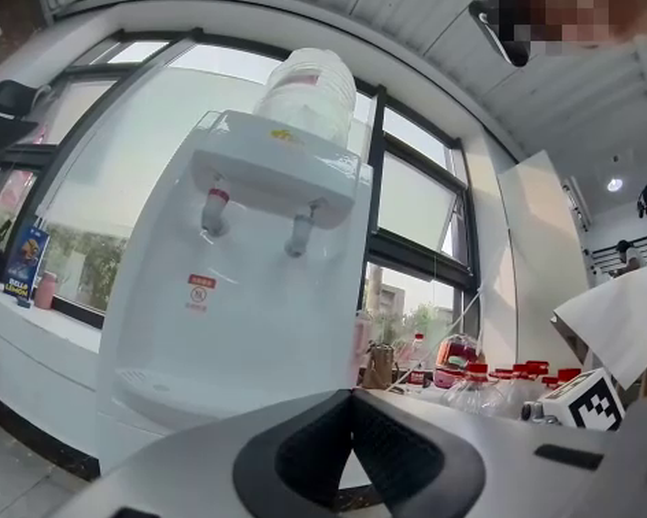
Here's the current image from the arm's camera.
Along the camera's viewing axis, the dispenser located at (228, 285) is 10 inches out.
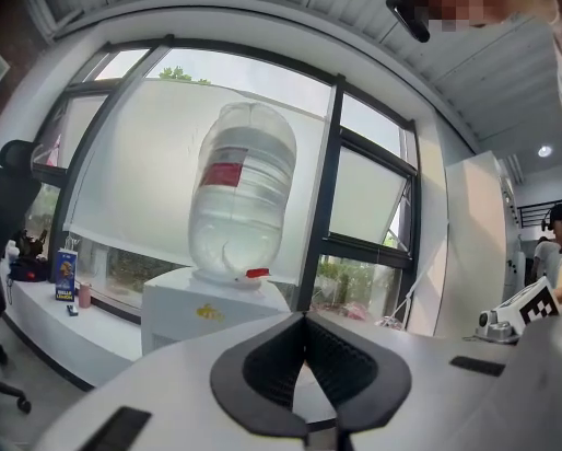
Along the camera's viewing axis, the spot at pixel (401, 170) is 47 inches out.
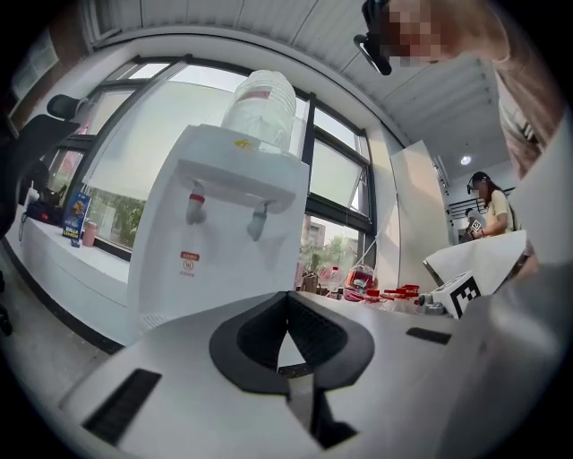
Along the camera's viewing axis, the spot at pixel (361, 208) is 56 inches out.
